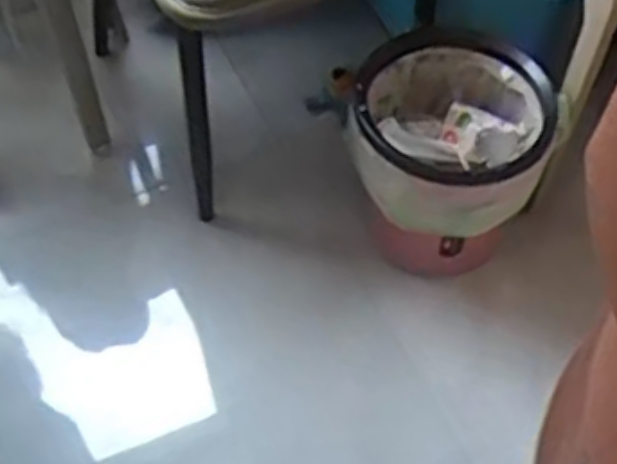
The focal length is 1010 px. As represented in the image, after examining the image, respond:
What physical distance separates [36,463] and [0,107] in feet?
1.820

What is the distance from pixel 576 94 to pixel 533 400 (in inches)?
16.63

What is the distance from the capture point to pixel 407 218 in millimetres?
1293

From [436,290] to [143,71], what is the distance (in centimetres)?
64.5

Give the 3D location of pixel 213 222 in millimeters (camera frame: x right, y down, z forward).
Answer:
(-139, -15, 1508)

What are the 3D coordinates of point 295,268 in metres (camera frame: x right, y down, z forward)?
(-0.018, 0.054, 1.505)

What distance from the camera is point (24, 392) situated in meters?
1.454

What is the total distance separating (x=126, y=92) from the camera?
67.78 inches

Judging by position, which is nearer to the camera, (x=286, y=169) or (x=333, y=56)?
(x=286, y=169)

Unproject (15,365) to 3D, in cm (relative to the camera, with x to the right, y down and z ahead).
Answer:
(-41.9, 19.2, 149.4)

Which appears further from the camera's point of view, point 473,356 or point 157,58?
point 157,58

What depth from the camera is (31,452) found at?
1.391 metres

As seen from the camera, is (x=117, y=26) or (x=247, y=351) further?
(x=117, y=26)

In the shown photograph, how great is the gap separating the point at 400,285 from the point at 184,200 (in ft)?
1.690

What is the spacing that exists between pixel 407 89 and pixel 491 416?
469 mm

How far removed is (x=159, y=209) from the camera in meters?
1.807

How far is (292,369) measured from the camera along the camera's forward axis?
1.468 meters

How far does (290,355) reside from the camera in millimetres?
1474

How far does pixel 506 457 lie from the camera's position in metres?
1.355

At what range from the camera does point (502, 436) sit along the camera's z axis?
1.371m

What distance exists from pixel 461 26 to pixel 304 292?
44.8 centimetres
